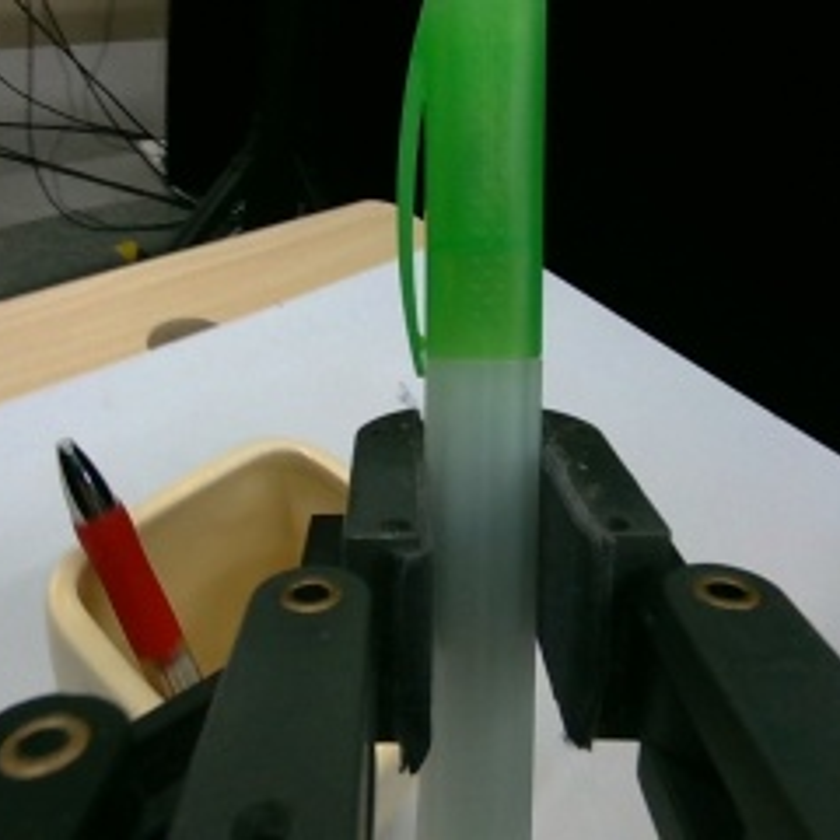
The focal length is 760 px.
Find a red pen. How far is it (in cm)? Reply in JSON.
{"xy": [127, 575], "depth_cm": 16.4}
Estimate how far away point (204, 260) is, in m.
0.504
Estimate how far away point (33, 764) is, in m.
0.054
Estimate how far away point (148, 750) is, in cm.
6.3
